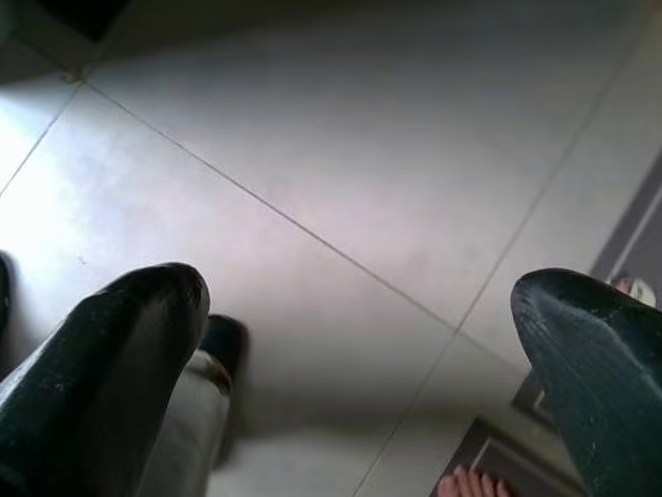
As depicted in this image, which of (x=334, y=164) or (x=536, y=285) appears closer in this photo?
(x=536, y=285)

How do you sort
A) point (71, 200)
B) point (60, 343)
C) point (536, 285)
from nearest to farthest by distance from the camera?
point (60, 343), point (536, 285), point (71, 200)

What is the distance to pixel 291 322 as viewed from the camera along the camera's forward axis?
64.6cm

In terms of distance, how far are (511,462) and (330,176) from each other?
452 millimetres

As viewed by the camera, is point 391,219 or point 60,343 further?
point 391,219

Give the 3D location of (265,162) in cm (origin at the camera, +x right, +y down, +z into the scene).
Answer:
(-8.5, -11.1, 64.3)

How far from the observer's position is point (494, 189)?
68.5 cm

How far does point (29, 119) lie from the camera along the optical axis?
2.015 feet

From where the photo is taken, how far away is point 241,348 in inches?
25.04

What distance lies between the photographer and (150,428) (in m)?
0.077

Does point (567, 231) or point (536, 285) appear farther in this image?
point (567, 231)

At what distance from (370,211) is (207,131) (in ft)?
0.770

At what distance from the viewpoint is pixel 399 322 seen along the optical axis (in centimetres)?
66.5

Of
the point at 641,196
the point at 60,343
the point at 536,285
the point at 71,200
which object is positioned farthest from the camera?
the point at 641,196

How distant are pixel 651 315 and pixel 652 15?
3.100ft

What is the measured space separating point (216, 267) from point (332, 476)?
311 millimetres

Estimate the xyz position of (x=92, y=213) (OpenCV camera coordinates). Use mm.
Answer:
(-303, -44, 622)

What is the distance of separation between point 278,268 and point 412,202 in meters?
0.197

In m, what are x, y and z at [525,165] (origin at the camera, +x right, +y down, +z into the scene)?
(0.269, -0.115, 0.695)

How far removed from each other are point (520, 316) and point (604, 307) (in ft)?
0.078

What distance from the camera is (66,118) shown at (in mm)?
618

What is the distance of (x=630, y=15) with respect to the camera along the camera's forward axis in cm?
79.9

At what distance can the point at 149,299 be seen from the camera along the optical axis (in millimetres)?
78
